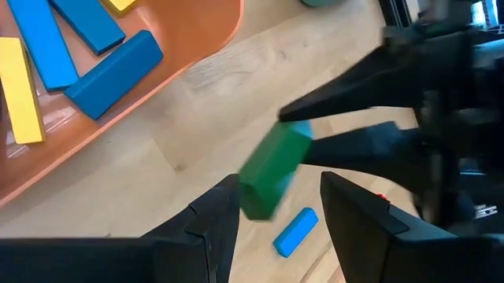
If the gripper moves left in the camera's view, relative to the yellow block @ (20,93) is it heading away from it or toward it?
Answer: Toward it
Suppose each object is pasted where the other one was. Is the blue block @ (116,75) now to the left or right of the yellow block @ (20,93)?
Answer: Left
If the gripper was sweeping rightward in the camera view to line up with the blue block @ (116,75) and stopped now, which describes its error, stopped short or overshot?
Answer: Overshot
